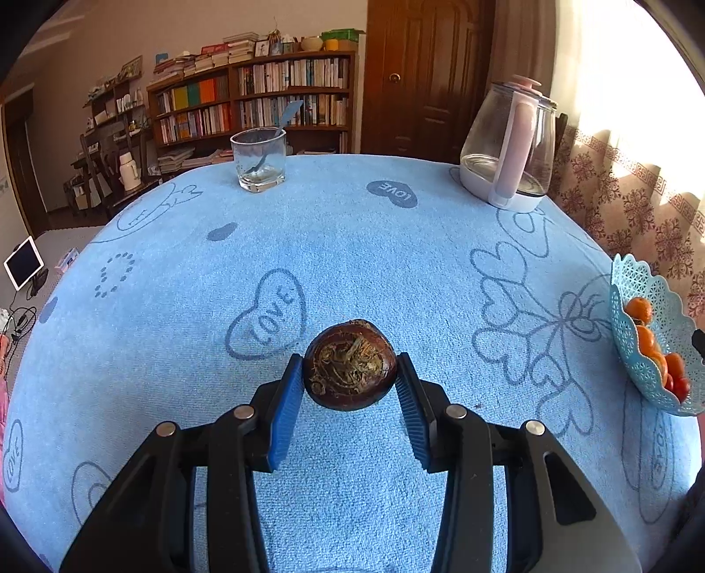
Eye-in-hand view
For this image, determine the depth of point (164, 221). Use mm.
271 mm.
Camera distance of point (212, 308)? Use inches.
7.4 in.
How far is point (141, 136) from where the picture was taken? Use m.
1.405 m.
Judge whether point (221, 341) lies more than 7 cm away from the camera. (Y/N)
Y.
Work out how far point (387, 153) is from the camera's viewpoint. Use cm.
178.0 cm.
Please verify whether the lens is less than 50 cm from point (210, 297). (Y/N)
Y.
